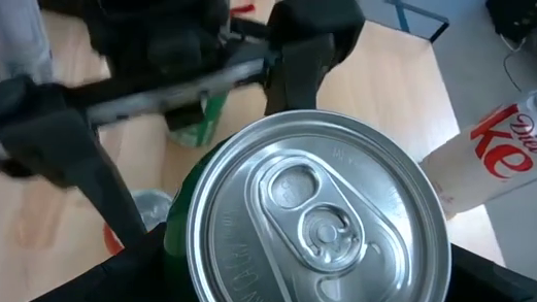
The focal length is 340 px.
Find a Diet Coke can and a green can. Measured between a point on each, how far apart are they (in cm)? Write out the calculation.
Diet Coke can: at (531, 138), depth ≈ 23.5 cm
Green can: at (193, 137), depth ≈ 40.7 cm
Offset across the image ≈ 27.6 cm
Depth offset = 40.7 - 23.5 = 17.2 cm
Distance = √(offset across the image² + depth offset²) = √(27.6² + 17.2²) = 32.5 cm
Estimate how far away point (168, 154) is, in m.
0.423
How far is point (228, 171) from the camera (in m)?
0.064
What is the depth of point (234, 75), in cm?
16.6
